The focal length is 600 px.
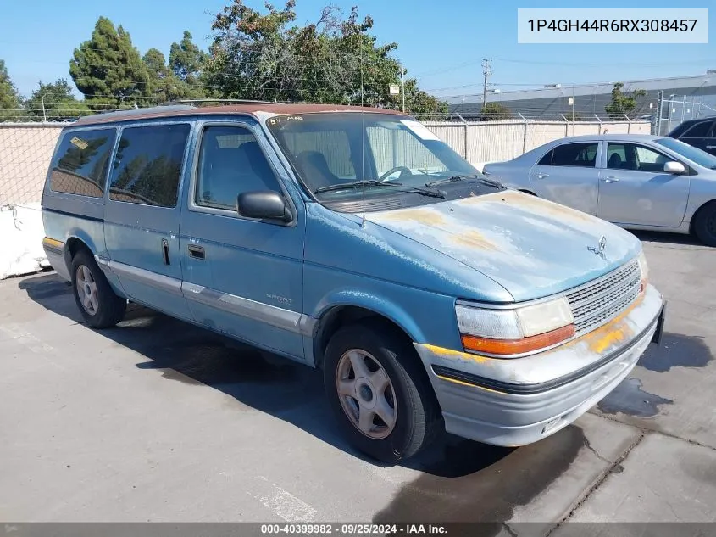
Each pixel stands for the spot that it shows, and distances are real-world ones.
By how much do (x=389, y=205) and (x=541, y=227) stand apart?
893mm

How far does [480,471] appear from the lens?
3.30 meters

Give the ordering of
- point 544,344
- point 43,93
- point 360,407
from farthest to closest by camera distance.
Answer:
1. point 43,93
2. point 360,407
3. point 544,344

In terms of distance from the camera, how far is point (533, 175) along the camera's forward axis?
31.1ft

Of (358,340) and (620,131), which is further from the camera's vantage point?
(620,131)

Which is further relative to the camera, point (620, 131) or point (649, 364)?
point (620, 131)

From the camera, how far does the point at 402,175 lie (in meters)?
4.04

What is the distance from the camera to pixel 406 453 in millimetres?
3191

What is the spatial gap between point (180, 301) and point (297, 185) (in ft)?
5.12

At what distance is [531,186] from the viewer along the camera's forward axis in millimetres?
9445

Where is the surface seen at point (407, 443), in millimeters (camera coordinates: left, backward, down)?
(-259, -3137, 918)

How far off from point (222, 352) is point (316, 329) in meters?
2.02

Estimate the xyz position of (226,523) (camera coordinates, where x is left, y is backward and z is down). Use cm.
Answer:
(64, -292, 125)

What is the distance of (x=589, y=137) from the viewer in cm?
920

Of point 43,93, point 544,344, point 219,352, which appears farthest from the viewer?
point 43,93

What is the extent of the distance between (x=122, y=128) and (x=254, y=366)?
2376 mm

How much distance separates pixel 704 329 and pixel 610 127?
2505 cm

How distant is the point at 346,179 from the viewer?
373 cm

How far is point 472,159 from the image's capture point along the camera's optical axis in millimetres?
18734

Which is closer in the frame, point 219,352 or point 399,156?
point 399,156

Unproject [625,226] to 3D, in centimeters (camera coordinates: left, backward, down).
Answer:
(-399, -889, -62)

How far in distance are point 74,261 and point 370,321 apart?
3.89 m

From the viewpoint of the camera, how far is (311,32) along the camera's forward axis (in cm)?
1839
